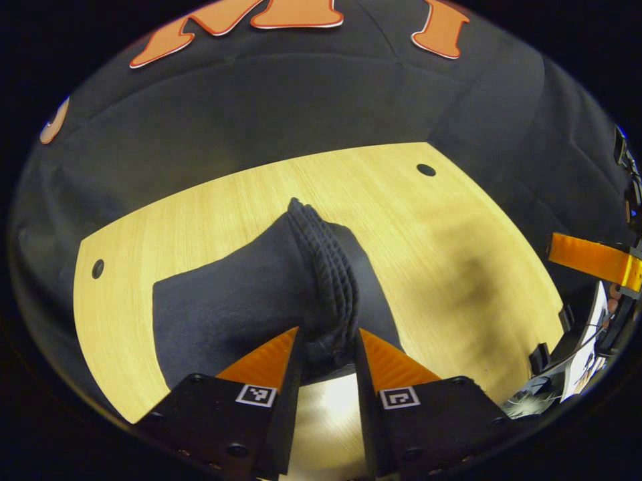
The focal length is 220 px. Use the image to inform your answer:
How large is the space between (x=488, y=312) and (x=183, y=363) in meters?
0.465

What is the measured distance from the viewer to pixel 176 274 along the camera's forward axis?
0.948 feet

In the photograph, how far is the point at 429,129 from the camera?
0.479 metres

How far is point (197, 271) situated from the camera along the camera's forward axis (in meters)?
0.279

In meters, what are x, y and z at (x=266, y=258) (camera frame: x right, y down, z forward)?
(-0.073, 0.027, 0.280)

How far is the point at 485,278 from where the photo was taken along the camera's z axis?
28.8 cm

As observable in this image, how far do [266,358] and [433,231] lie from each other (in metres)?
0.343

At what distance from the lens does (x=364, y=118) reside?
407mm

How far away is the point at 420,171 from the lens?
433 millimetres

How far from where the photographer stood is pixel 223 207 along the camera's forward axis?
1.229 feet

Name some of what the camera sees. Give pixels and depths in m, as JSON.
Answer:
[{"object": "dark jeans", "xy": [250, 294], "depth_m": 0.251}, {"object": "pale wooden tabletop", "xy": [437, 267], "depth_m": 0.301}]

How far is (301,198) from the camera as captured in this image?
379mm

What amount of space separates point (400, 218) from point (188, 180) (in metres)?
0.448

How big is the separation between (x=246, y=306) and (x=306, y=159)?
1.203ft

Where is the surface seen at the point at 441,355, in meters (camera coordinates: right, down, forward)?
(0.168, 0.183, 0.225)

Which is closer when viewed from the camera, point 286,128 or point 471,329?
point 471,329

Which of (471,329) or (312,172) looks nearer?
(471,329)
